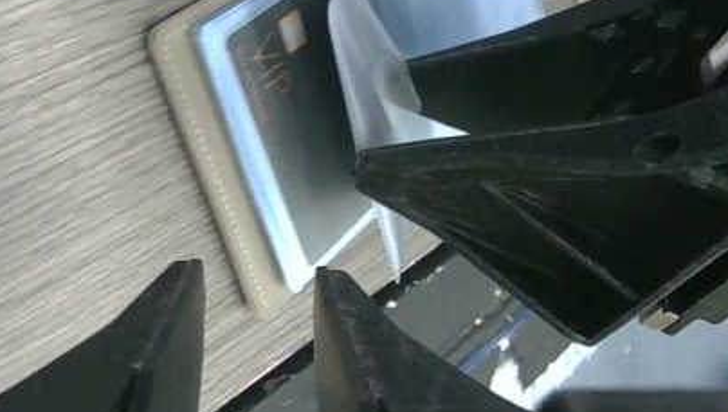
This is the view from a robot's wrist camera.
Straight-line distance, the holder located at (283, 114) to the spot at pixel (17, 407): 171mm.
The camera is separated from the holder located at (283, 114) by 238mm.
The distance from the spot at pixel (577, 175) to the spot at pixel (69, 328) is 139mm.
